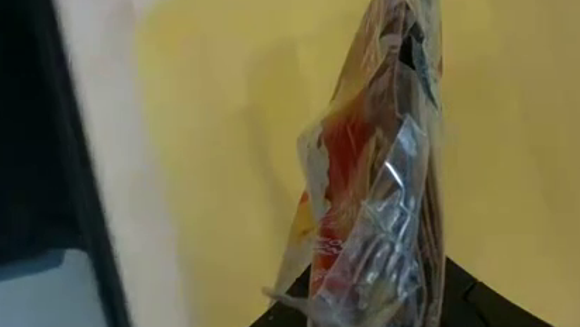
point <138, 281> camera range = 28.2 centimetres
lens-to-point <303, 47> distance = 23.1 centimetres
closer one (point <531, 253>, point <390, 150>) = point <390, 150>
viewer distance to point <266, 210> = 24.3 centimetres
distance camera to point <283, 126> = 23.7 centimetres
